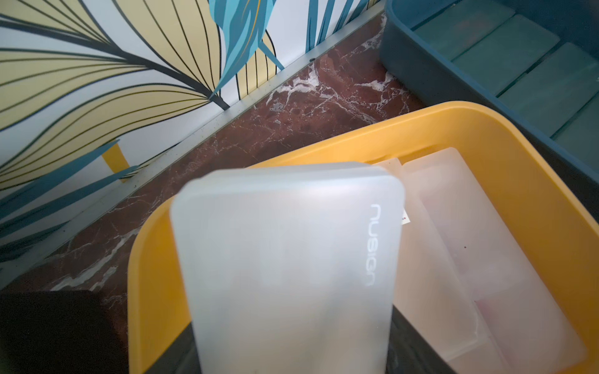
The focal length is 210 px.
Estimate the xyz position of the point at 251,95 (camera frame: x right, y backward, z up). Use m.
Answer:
(-0.073, -0.325, 0.132)

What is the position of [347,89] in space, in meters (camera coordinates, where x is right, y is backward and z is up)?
(0.071, -0.307, 0.132)

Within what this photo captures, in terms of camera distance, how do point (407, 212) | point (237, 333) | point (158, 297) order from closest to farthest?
point (237, 333) → point (158, 297) → point (407, 212)

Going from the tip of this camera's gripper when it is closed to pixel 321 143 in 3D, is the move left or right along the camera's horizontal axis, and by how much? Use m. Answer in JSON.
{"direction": "right", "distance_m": 0.021}

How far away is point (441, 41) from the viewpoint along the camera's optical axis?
297 mm

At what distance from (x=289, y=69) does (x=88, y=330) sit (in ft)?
1.23

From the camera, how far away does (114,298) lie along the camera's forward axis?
0.699 ft

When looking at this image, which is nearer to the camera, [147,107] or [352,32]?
[147,107]

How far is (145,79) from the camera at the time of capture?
0.22 m

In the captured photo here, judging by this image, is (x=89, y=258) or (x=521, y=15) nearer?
(x=89, y=258)

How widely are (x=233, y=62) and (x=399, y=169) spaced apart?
0.808 feet

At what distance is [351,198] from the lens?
0.216ft

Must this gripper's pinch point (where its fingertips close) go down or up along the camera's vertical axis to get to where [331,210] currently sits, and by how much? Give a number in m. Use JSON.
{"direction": "up", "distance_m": 0.043}

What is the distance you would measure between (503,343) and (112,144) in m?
0.42

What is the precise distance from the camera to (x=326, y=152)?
0.19 metres

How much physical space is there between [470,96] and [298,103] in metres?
0.20

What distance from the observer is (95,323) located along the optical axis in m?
0.19

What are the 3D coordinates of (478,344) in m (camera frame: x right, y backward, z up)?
(0.150, -0.174, -0.124)

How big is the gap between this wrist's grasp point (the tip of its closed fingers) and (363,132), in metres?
0.15

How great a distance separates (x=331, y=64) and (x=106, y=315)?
1.314 ft

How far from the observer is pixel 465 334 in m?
0.18

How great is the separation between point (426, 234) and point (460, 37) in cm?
28.4

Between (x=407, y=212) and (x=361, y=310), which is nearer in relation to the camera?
(x=361, y=310)

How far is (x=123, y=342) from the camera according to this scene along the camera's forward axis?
0.20 metres

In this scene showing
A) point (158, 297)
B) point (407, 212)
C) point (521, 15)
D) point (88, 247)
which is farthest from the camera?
point (521, 15)

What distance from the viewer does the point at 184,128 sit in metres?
0.29

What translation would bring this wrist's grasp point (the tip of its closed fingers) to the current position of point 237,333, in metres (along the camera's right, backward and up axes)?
(-0.021, 0.024, 0.003)
